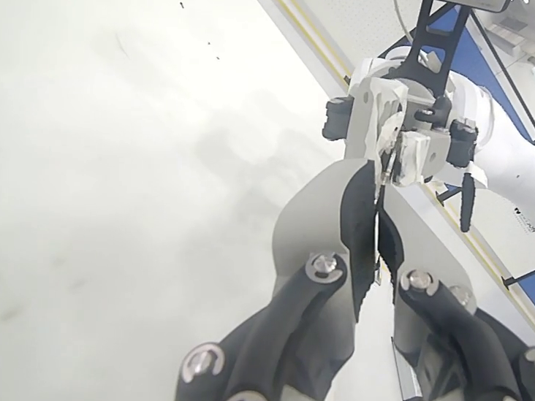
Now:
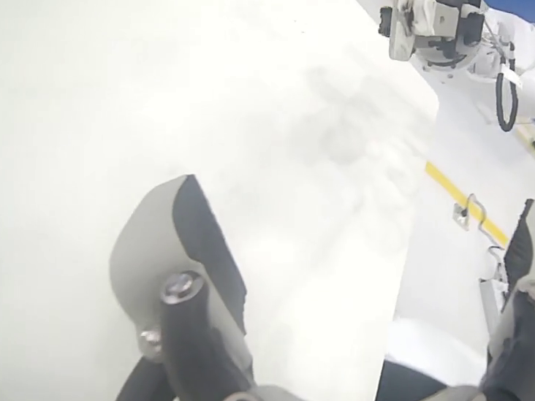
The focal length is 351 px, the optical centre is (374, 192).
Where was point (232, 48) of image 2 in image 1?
[111, 62]
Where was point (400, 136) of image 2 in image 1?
hidden
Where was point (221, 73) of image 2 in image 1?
[86, 94]
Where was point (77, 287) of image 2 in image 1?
out of view
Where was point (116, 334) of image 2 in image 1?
out of view
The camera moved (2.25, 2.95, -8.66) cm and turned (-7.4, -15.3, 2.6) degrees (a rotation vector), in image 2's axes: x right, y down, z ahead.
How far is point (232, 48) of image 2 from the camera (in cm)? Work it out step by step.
In image 1: (111, 62)
Lens distortion: too large to triangulate
Depth by eye ≈ 36.1 cm
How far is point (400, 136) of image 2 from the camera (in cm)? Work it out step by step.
In image 1: hidden, so can't triangulate
Depth by eye ≈ 53.2 cm
